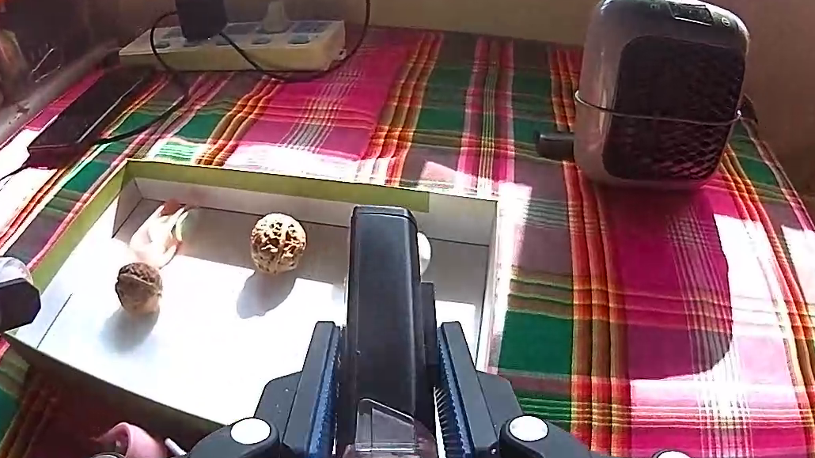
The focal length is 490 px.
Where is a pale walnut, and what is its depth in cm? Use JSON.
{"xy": [277, 240], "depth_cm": 25.0}
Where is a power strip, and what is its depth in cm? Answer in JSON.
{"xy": [308, 43], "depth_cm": 44.3}
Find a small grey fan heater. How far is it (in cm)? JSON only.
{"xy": [664, 58], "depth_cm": 24.1}
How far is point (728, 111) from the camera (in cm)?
25.2
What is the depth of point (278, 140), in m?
0.363
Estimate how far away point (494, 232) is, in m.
0.247
